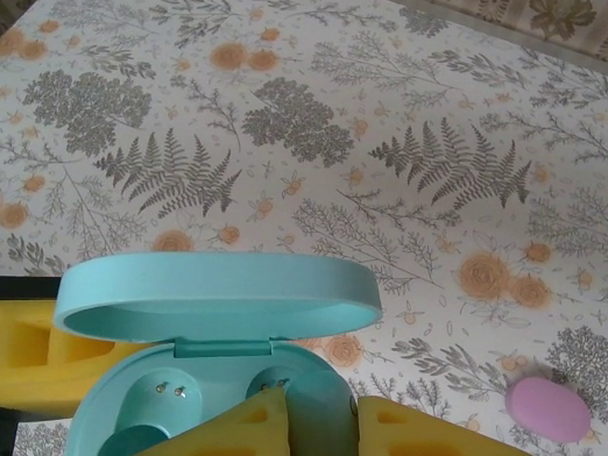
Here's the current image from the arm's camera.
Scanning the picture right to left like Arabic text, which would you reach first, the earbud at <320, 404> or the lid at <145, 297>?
the earbud

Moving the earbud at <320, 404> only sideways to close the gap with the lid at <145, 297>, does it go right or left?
left

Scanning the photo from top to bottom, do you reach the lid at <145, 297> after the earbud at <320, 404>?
no

